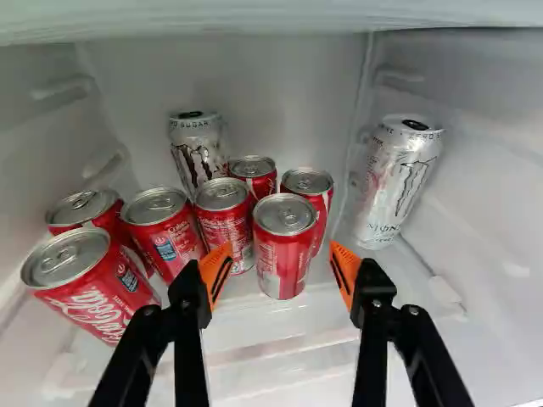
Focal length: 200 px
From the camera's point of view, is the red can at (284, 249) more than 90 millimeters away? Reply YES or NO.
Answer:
YES
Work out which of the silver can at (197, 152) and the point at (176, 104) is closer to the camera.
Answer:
the silver can at (197, 152)
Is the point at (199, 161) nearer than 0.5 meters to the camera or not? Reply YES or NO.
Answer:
YES
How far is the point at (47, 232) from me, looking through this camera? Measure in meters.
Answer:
0.175 meters
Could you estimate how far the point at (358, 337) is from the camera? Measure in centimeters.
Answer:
19.2 centimeters
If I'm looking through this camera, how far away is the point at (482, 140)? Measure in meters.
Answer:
0.170 meters
